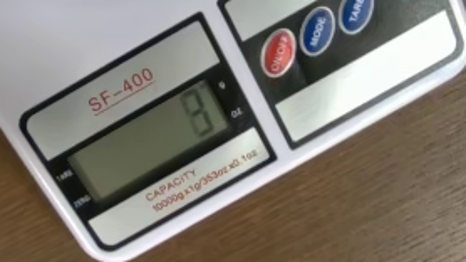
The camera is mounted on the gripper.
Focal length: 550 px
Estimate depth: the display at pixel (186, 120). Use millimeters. The distance from the camera to the display at pixel (186, 120) is 180 mm.
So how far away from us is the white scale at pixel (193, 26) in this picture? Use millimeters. In this image, the depth of the white scale at pixel (193, 26) is roughly 172 mm.
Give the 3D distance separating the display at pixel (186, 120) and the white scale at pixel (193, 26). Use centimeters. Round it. The display at pixel (186, 120) and the white scale at pixel (193, 26) are 3 cm apart.
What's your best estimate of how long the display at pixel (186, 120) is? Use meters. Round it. In real life, the display at pixel (186, 120) is about 0.05 m long.
